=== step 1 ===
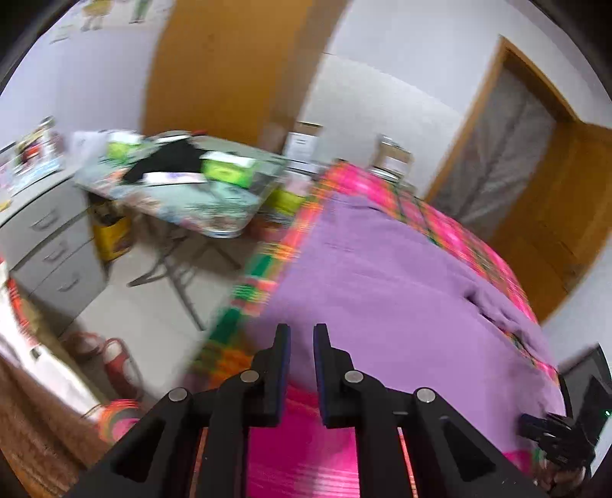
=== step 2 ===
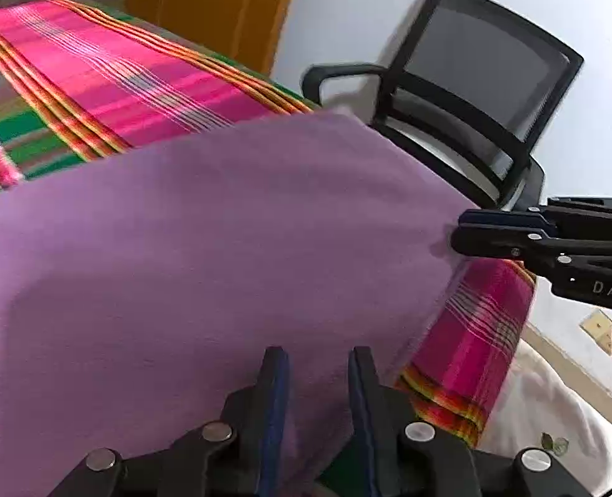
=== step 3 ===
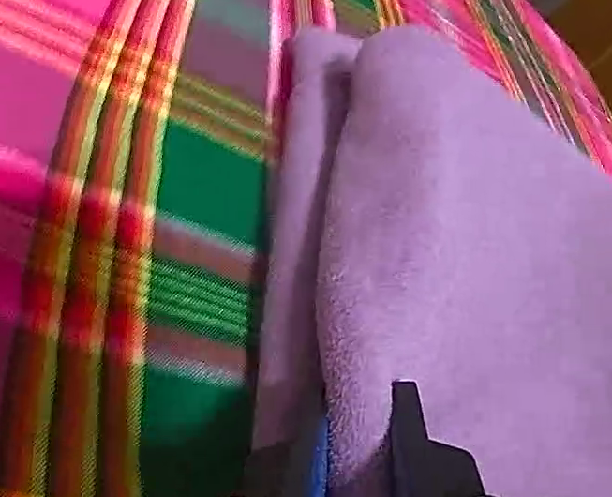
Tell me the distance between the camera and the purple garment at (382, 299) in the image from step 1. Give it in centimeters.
22.7
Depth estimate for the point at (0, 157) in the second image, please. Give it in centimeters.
17.1
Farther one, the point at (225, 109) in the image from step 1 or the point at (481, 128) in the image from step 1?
point at (481, 128) in the image from step 1
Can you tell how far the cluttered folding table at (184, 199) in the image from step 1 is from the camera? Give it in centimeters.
46.1
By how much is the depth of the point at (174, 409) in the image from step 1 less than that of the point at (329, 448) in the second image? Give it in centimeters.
6.1
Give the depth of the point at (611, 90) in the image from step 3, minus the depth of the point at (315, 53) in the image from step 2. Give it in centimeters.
25.2
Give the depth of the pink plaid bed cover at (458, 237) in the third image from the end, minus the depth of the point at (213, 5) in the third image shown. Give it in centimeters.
33.3
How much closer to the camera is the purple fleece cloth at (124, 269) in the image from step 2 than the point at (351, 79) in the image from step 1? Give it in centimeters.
88.9
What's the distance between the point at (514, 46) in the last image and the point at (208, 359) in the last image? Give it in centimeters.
47.9
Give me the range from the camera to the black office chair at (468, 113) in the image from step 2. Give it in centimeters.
90.8
